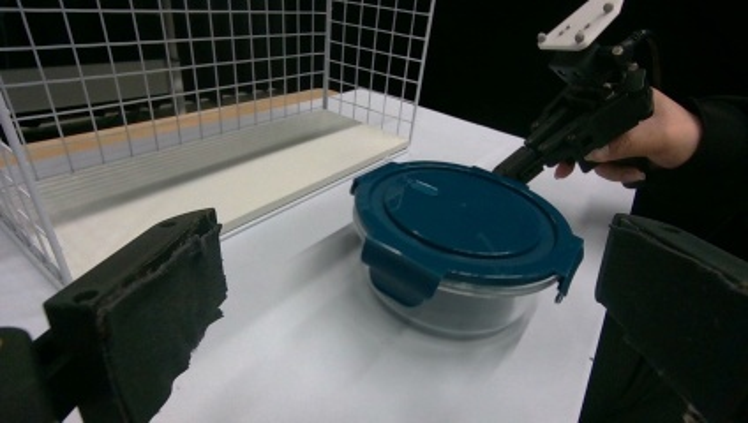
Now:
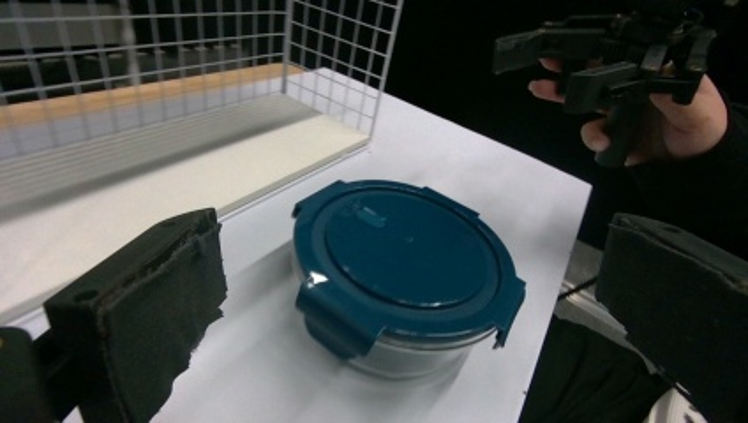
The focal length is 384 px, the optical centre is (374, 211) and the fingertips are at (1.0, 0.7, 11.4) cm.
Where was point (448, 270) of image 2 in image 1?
[504, 228]
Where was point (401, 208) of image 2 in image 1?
[452, 181]
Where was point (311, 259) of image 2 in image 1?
[373, 220]
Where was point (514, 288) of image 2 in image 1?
[571, 243]
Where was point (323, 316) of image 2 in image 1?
[388, 265]
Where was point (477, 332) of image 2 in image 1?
[538, 277]
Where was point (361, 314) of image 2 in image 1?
[424, 260]
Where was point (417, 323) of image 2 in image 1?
[478, 267]
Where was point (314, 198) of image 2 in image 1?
[370, 175]
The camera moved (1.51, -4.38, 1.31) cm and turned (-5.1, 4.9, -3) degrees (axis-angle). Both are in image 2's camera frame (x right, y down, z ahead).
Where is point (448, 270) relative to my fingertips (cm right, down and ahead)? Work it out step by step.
In image 1: (504, 228)
Lens distortion: small
Without the rotation = (504, 228) rotated by (5.1, -4.9, 3) degrees = (468, 200)
Disparity in y = 200 - 270 = -70 px
Pixels from centre = 200 - 211 = -11 px
Depth = (focal length * move down - pixels from centre * move ahead) / disparity = (384 * (-4.38) - (-11) * 1.31) / (-70) = (-1681.92 - (-14.41)) / (-70) = -1667.51 / (-70) = 23.8 cm
Right of the camera = (x - centre x) * depth / focal length = (448 - 374) * 23.8 / 384 = 4.6 cm
Down from the camera = (y - centre y) * depth / focal length = (270 - 211) * 23.8 / 384 = 3.7 cm
From the fingertips = (right, down, depth) - fingertips = (4.6, 3.7, 23.8) - (1.0, 0.7, 11.4) = (3.6, 3.0, 12.4) cm
Between the fingers? no
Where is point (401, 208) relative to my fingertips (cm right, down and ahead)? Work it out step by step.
In image 1: (452, 181)
Lens distortion: small
Without the rotation = (452, 181) rotated by (5.1, -4.9, 3) degrees = (421, 150)
Disparity in y = 150 - 208 = -58 px
Pixels from centre = 150 - 211 = -61 px
Depth = (focal length * move down - pixels from centre * move ahead) / disparity = (384 * (-4.38) - (-61) * 1.31) / (-58) = (-1681.92 - (-79.91)) / (-58) = -1602.01 / (-58) = 27.6 cm
Right of the camera = (x - centre x) * depth / focal length = (401 - 374) * 27.6 / 384 = 1.9 cm
Down from the camera = (y - centre y) * depth / focal length = (208 - 211) * 27.6 / 384 = -0.2 cm
From the fingertips = (right, down, depth) - fingertips = (1.9, -0.2, 27.6) - (1.0, 0.7, 11.4) = (0.9, -0.9, 16.2) cm
Between the fingers? no
